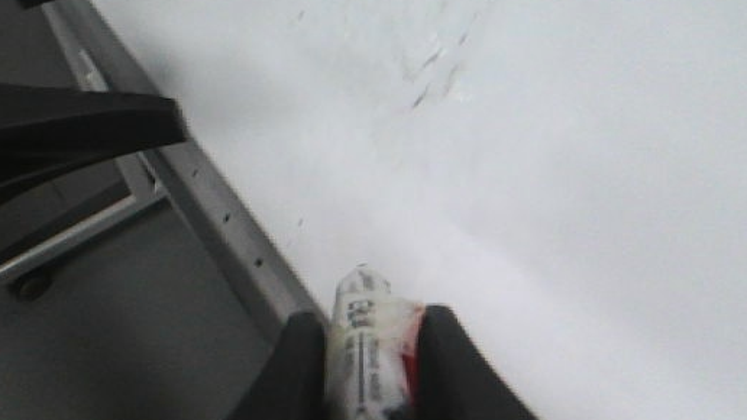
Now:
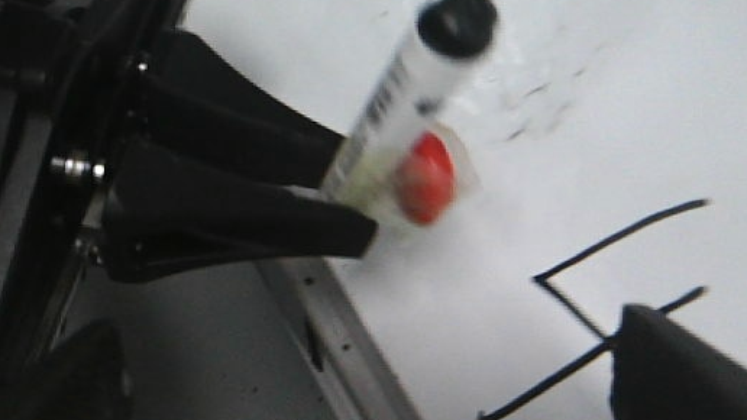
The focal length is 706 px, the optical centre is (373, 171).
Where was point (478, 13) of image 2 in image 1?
moved
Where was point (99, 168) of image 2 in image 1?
moved
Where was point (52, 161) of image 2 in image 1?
moved
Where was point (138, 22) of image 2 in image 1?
moved
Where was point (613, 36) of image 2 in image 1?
[485, 5]
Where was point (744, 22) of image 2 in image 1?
out of view
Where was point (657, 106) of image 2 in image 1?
[526, 57]
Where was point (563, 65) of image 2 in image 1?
[449, 35]
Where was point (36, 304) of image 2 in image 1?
on the gripper
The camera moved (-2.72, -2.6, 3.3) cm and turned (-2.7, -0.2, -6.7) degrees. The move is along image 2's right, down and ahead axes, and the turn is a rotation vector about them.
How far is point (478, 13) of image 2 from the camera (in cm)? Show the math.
In image 1: it moved, so can't triangulate
Depth by eye ≈ 13.6 cm
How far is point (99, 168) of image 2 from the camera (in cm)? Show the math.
In image 1: it moved, so can't triangulate
Depth by eye ≈ 16.7 cm
